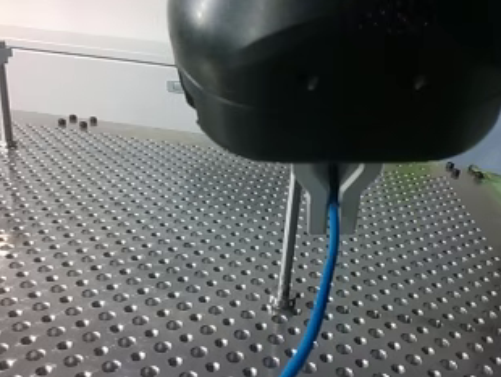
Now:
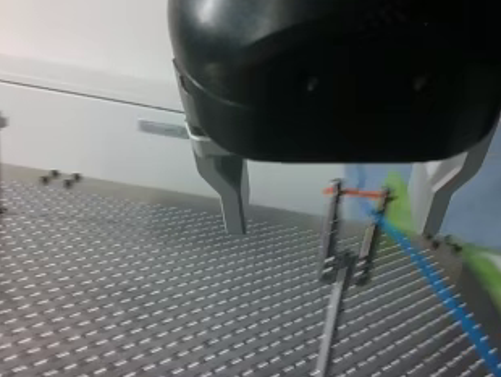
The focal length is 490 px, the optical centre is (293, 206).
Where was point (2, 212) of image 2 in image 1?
[13, 146]
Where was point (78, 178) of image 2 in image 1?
[94, 121]
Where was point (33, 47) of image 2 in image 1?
[67, 18]
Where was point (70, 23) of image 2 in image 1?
out of view
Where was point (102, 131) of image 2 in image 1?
[132, 93]
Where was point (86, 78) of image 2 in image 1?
[116, 43]
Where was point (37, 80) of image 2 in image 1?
[69, 45]
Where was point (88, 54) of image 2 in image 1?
[118, 21]
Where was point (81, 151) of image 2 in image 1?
[113, 113]
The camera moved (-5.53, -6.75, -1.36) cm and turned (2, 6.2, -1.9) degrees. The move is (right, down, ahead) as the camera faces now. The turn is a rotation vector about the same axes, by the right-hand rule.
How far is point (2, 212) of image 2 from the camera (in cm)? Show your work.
Match in image 1: (13, 146)
Lens distortion: small
Without the rotation = (13, 146) rotated by (-2, -6.2, 1.9) degrees = (-59, 149)
Disparity in y = 149 − 212 = -63 px
Pixels from centre = 149 − 206 = -57 px
Depth = (focal length × move down − pixels from centre × move ahead) / disparity = (490 × (-6.75) − (-57) × (-1.36)) / (-63) = (-3307.5 − 77.52) / (-63) = -3385.02 / (-63) = 53.7 cm
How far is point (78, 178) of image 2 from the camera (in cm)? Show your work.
Match in image 1: (94, 121)
Lens distortion: small
Without the rotation = (94, 121) rotated by (-2, -6.2, 1.9) degrees = (33, 127)
Disparity in y = 127 − 178 = -51 px
Pixels from centre = 127 − 206 = -79 px
Depth = (focal length × move down − pixels from centre × move ahead) / disparity = (490 × (-6.75) − (-79) × (-1.36)) / (-51) = (-3307.5 − 107.44) / (-51) = -3414.94 / (-51) = 67.0 cm
